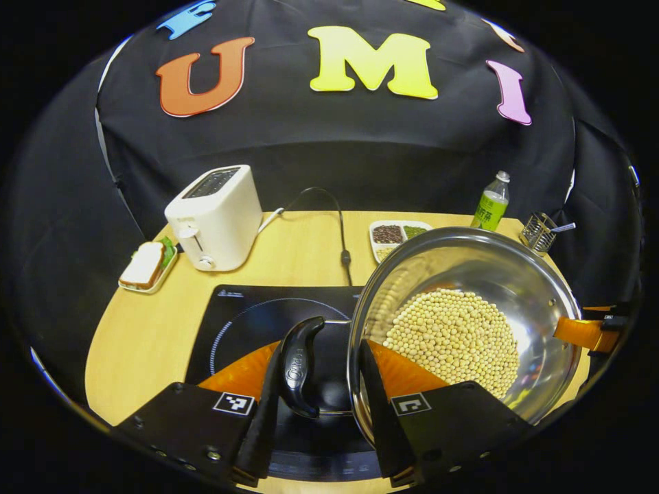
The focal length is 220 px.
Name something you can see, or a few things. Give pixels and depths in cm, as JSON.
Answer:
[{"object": "toaster", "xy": [217, 218], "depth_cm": 31.3}]

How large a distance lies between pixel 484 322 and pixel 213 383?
0.790ft

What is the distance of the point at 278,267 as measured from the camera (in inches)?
16.01

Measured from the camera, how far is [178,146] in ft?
1.501

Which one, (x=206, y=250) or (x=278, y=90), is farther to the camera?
(x=278, y=90)

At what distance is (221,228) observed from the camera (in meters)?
0.329

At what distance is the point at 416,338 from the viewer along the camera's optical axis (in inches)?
6.71

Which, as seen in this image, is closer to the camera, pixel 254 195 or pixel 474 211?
pixel 254 195

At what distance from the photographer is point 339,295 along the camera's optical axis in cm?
29.3

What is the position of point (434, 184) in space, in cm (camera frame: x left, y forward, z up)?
(-32.2, 59.3, 21.7)

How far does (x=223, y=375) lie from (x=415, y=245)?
0.574 feet

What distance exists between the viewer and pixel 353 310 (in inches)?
10.75

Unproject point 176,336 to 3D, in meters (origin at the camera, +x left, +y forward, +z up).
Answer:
(0.250, 0.267, -0.165)

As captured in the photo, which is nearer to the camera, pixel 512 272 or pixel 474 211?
pixel 512 272

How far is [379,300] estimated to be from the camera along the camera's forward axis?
0.540 feet

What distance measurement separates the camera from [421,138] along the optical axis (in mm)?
499

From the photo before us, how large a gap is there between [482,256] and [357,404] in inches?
7.88

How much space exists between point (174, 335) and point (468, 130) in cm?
89.9
